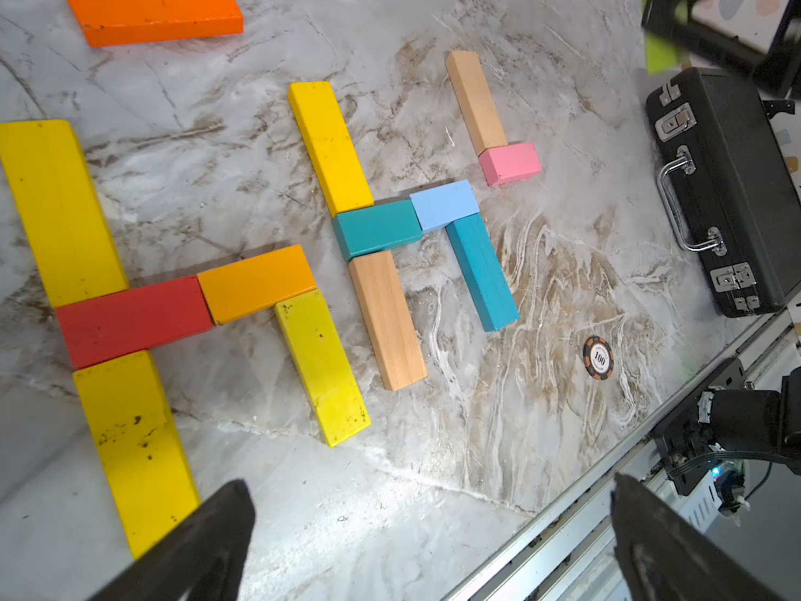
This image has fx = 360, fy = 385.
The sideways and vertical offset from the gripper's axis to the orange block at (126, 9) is 179 millimetres left and 130 millimetres up.
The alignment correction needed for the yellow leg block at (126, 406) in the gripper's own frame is 150 millimetres left and 40 millimetres down.
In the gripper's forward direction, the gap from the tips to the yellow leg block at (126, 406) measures 74 millimetres.
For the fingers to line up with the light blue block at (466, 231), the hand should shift 30 millimetres right.
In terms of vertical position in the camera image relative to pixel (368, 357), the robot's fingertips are further down.
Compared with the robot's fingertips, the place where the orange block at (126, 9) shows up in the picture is higher.
